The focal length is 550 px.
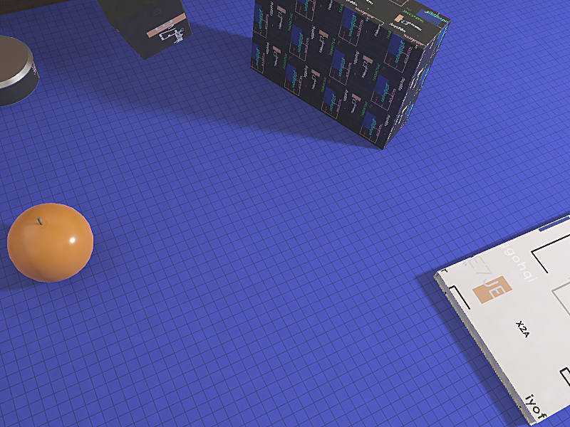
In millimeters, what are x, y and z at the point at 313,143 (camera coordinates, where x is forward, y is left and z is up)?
(635, -32, 81)

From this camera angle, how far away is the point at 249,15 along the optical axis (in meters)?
0.740

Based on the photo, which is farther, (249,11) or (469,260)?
(249,11)

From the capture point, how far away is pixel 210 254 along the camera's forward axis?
21.51 inches

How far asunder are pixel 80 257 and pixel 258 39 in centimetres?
32.4

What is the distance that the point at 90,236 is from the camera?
0.500 m

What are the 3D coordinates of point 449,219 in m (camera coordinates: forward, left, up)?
(0.599, -0.179, -0.007)

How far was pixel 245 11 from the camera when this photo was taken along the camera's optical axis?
2.440 ft

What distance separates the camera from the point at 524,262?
1.852 ft

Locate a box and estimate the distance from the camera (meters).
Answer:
[350,58], 0.575 meters

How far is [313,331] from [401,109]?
255mm

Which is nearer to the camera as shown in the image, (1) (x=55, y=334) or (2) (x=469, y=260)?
(1) (x=55, y=334)

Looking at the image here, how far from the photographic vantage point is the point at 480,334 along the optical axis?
518mm

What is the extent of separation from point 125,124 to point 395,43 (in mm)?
306

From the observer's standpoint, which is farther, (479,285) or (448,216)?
(448,216)

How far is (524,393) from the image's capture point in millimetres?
492

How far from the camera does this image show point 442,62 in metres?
0.730
